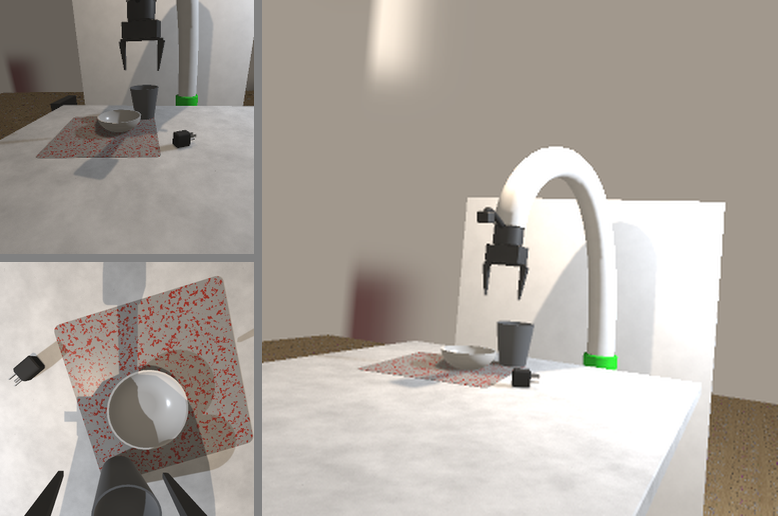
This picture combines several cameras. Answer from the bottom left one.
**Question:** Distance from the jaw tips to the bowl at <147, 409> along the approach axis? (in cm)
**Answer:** around 15.7 centimeters

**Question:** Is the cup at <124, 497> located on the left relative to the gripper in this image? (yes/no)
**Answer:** no

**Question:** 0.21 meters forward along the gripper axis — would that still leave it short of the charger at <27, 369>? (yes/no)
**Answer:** no

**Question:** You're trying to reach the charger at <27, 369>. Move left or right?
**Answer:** left

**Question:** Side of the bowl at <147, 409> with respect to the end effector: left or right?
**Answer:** right

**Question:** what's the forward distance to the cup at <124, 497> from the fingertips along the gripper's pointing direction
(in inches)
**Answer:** around 5.3 inches

